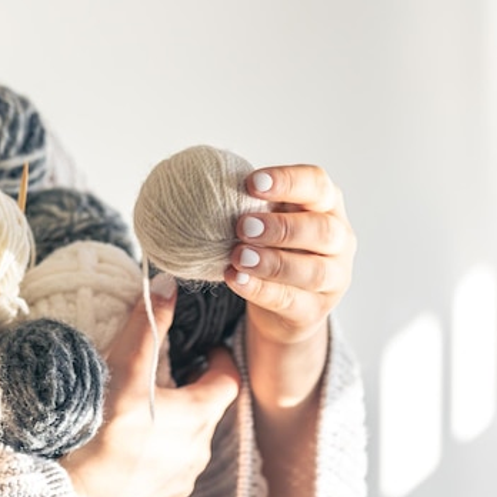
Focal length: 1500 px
estimated depth of the light grey ball of yarn at pixel 193,212 (inches): 28
